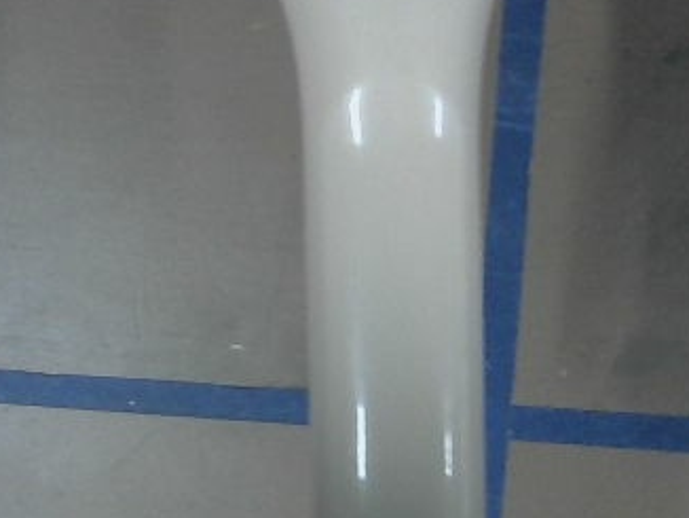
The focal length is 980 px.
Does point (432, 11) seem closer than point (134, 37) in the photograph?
Yes

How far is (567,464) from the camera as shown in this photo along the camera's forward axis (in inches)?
10.18

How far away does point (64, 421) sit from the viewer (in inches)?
10.38

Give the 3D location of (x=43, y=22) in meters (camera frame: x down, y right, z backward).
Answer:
(-0.058, -0.074, -0.239)

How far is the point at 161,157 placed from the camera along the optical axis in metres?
0.245

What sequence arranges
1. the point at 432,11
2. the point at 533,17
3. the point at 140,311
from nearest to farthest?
the point at 432,11
the point at 533,17
the point at 140,311

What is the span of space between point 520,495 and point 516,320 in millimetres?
49

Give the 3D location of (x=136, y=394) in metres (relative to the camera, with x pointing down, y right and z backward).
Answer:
(0.036, -0.056, -0.260)

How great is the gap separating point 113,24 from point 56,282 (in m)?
0.068

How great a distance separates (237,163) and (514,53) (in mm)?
72

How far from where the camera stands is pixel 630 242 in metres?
0.244

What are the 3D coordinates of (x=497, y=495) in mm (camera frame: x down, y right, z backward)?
(63, 41, -262)

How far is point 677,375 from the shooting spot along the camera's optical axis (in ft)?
0.825

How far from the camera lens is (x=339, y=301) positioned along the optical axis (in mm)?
125

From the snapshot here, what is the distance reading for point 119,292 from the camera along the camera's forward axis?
254 mm

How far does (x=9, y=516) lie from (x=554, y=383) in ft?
0.507

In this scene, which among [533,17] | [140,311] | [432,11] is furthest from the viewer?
[140,311]

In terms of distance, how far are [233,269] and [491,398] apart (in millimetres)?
75

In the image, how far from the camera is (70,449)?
10.45 inches

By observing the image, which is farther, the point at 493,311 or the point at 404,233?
the point at 493,311

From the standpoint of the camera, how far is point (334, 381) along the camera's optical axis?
12.6cm

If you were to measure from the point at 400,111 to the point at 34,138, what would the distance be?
15.1cm

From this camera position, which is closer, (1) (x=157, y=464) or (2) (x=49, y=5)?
(2) (x=49, y=5)
